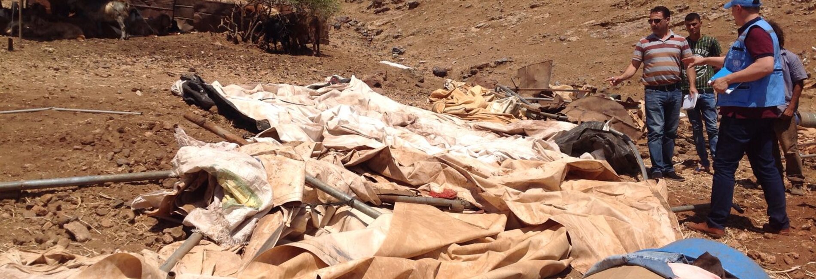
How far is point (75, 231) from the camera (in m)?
2.885
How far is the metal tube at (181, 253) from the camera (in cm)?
264.3
